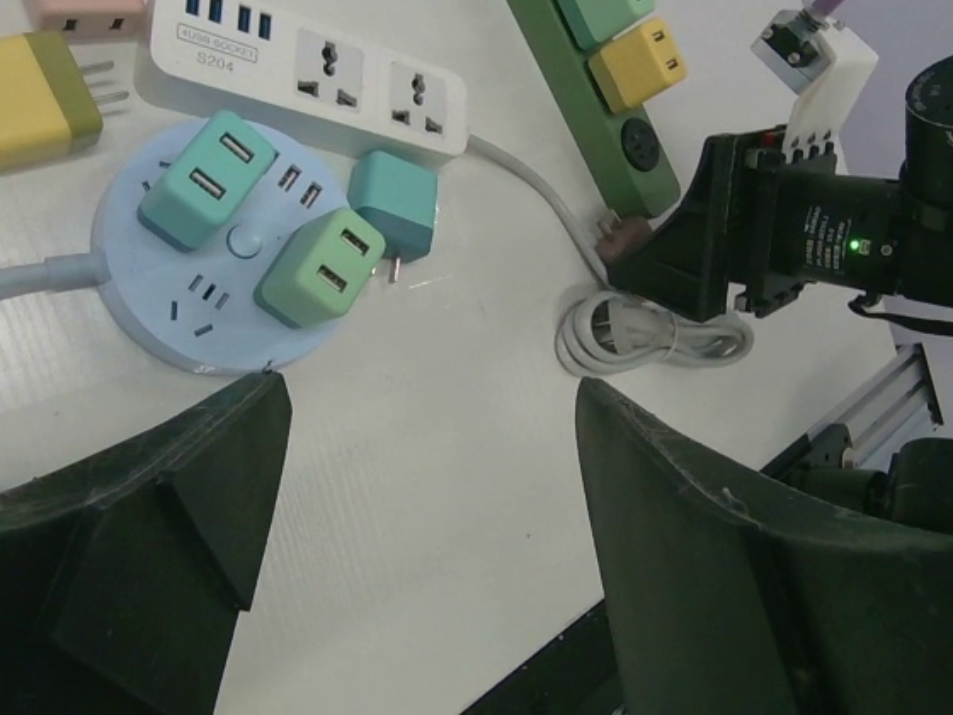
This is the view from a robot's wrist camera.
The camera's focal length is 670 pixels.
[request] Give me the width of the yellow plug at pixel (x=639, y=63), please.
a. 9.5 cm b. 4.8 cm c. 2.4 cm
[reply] b.
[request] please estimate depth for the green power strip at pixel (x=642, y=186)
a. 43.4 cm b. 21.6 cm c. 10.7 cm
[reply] a.
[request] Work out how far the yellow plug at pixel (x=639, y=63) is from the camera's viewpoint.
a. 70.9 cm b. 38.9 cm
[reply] b.
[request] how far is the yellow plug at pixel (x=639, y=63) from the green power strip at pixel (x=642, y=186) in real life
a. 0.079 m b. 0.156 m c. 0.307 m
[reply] a.
